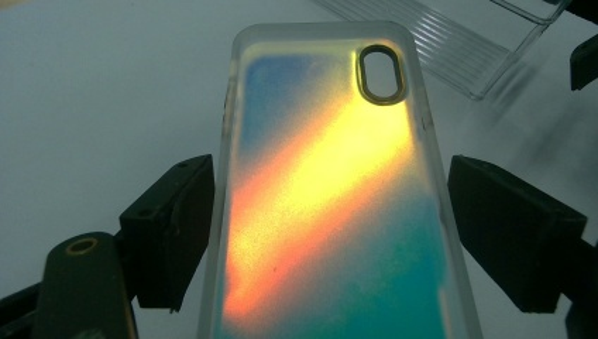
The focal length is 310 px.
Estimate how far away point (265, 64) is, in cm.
11.3
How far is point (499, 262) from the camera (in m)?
0.080
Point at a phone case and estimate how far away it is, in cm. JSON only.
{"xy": [334, 257], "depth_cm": 7.9}
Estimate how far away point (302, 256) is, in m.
0.080
